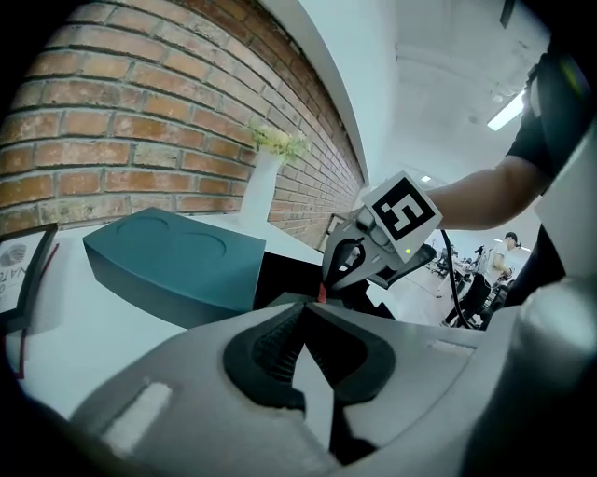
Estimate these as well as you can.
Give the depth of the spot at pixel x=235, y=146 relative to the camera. Somewhere near 38.1 centimetres.
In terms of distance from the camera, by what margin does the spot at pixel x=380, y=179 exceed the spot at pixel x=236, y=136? Around 232.2 centimetres, I think.
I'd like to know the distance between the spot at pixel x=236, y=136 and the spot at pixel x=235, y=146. Close to 3.3 centimetres.
